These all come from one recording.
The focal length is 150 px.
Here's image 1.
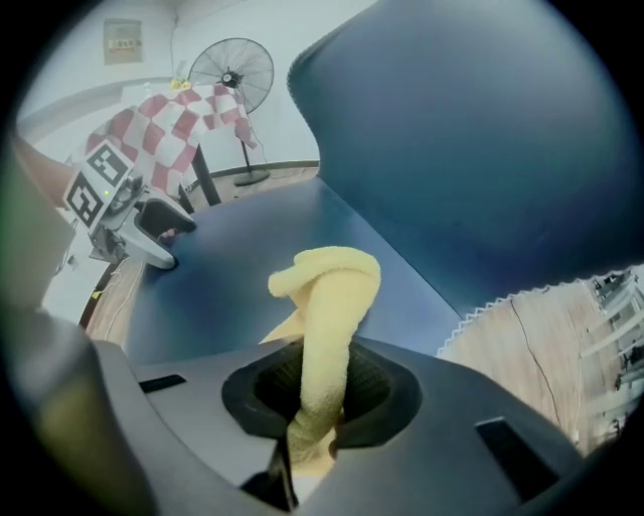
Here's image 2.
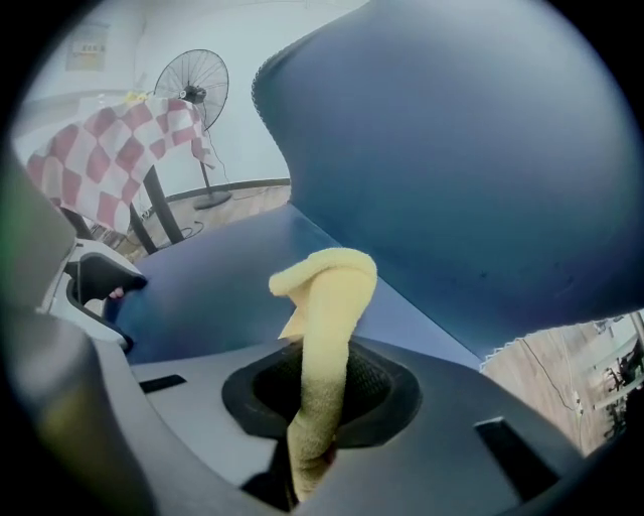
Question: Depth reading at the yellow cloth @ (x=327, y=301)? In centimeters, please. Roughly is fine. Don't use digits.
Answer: Nine centimetres.

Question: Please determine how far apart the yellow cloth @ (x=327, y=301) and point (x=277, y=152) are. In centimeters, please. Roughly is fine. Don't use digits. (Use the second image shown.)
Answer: One hundred ninety centimetres.

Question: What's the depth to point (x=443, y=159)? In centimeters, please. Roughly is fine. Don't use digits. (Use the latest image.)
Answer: Eight centimetres.

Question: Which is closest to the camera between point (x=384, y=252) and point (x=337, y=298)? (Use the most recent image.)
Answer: Point (x=337, y=298).

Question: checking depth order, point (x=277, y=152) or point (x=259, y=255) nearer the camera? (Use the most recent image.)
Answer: Point (x=259, y=255).

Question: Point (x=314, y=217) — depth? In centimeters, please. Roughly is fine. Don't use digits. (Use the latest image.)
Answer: Twenty-four centimetres.

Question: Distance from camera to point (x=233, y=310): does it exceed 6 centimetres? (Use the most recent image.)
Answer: Yes.

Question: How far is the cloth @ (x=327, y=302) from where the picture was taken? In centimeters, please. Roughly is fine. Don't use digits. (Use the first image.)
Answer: Nine centimetres.

